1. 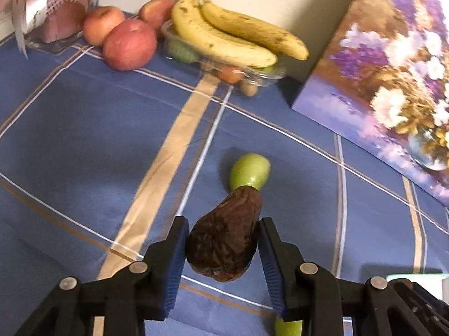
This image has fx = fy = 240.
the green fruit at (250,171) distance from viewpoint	23.4 cm
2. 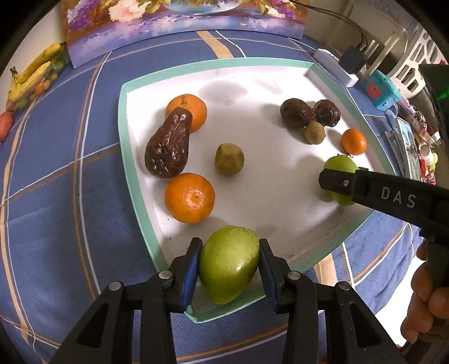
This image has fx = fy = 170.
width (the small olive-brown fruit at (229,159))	2.3 cm
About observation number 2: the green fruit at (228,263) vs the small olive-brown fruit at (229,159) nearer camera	the green fruit
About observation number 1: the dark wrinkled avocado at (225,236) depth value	9.8 cm
